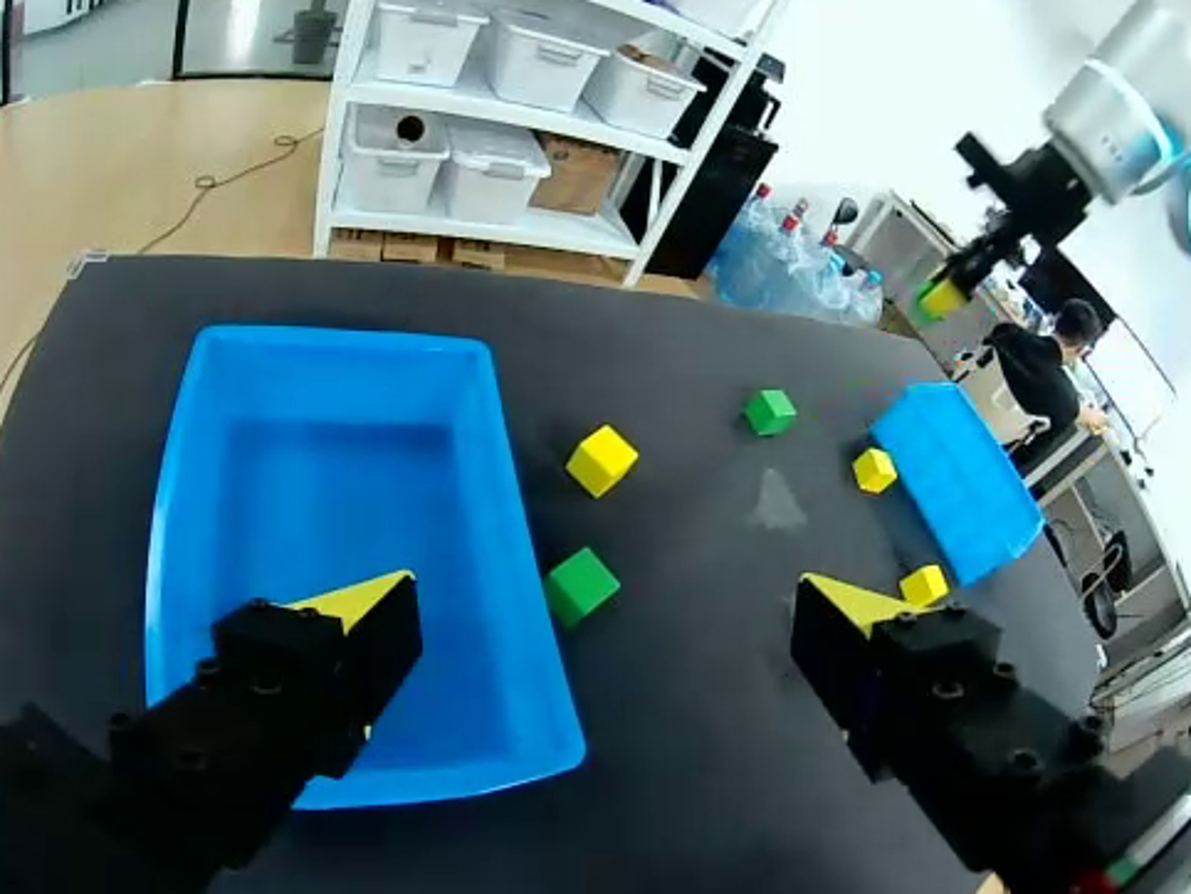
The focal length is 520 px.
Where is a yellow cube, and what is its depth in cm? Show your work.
Position in the image: (606, 455)
Endpoints: (579, 482), (624, 437)
Size in the image = sqrt((624 - 579)^2 + (482 - 437)^2) = 64 px
True size: about 4.2 cm
Depth = focal length * true size / size in the image = 520 * 4.2 / 64 = 34.1 cm
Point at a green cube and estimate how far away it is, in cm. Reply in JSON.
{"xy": [576, 584], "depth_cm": 26.8}
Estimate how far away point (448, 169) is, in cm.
143.9
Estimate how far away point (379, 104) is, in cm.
121.1
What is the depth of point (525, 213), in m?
1.696
